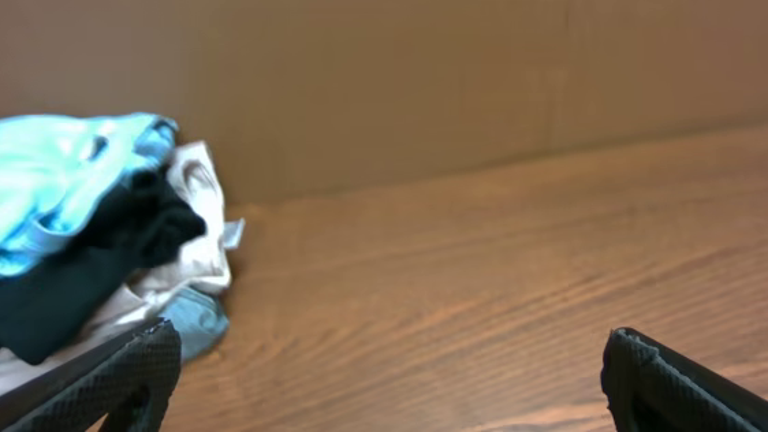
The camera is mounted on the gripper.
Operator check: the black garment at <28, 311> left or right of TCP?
Left.
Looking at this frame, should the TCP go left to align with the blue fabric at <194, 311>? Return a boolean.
True
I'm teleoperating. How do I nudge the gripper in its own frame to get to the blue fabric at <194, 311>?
Left 0.167 metres, down 0.184 metres and forward 0.216 metres.
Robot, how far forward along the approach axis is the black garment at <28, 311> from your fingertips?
0.159 metres.
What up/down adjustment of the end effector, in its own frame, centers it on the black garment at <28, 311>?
Down 0.135 metres.
